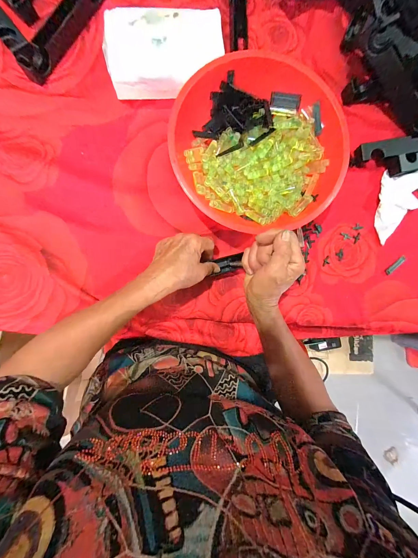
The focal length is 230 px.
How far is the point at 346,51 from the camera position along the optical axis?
411 millimetres

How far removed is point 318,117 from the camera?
347 millimetres

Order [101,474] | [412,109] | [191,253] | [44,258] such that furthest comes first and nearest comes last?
1. [412,109]
2. [44,258]
3. [191,253]
4. [101,474]

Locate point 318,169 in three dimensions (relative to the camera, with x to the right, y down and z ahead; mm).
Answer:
(169, -169, 359)

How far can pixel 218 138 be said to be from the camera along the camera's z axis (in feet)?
1.232

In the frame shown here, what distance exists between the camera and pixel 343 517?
18.5cm

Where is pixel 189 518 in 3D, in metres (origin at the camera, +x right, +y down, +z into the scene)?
(-0.013, 0.159, 0.155)

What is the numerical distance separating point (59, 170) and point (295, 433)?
463 mm

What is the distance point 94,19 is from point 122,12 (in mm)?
95

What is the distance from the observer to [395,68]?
37.0cm

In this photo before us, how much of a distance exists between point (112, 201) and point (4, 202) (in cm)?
15.5

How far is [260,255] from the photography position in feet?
1.013

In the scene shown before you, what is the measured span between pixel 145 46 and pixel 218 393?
48.1 cm

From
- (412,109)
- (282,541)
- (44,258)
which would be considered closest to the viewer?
(282,541)

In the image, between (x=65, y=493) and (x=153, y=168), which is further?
(x=153, y=168)

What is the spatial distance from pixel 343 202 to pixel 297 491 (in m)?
0.406

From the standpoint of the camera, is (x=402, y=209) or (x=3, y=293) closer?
(x=3, y=293)

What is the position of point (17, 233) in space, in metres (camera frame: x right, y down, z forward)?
(-0.284, -0.067, 0.346)

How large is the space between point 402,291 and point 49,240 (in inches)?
23.22

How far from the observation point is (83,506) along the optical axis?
16.3cm

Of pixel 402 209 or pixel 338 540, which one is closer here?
pixel 338 540

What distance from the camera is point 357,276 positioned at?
1.322ft

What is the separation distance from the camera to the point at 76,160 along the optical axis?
0.352m
